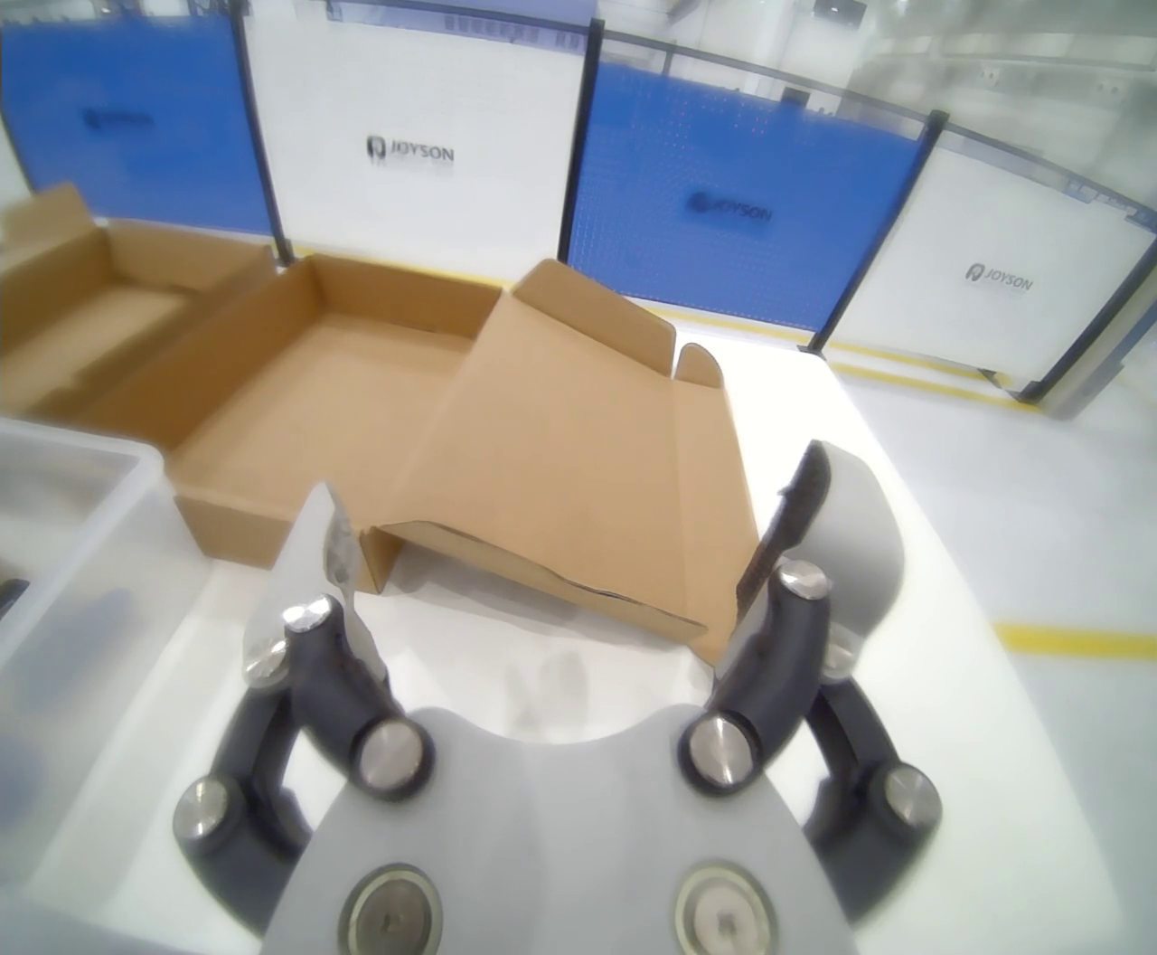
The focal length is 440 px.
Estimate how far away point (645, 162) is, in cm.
194.8
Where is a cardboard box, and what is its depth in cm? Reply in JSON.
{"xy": [524, 432], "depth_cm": 33.0}
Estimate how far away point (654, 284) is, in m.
2.35
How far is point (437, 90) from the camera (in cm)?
181.8
